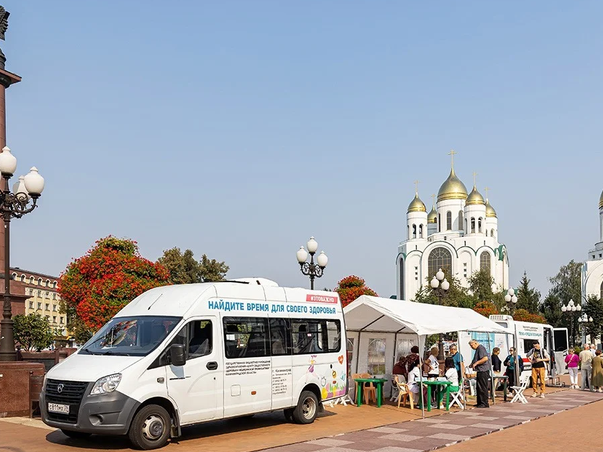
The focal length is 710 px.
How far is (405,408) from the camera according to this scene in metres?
17.3

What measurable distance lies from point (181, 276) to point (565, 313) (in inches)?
1347

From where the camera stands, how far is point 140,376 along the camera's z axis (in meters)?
10.6

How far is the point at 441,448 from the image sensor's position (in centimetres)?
1135

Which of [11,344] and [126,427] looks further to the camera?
[11,344]

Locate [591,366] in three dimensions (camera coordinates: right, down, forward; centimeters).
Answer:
(1037, 503, 2525)

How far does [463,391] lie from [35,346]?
22.5m

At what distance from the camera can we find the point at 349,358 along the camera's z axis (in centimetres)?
1980

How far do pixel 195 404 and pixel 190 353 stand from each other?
0.80 metres

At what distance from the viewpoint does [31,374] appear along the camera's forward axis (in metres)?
13.9

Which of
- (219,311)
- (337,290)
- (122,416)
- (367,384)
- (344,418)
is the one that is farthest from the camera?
(337,290)

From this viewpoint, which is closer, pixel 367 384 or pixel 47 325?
pixel 367 384

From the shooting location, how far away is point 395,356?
19.8 meters

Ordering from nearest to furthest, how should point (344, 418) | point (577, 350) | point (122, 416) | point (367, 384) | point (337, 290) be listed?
point (122, 416), point (344, 418), point (367, 384), point (337, 290), point (577, 350)

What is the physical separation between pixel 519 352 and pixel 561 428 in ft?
52.1

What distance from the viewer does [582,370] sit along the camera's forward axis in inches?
1017

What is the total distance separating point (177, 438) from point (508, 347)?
18311mm

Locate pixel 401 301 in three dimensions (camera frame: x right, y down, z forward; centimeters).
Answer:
(268, 204, 1906)

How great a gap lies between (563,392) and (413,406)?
9.34 m

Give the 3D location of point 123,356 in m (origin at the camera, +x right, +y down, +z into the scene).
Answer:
(-2.73, 2.00, 11.01)

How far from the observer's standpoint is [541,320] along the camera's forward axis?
55013 millimetres

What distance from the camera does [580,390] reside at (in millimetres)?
24996

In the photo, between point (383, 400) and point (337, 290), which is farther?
point (337, 290)
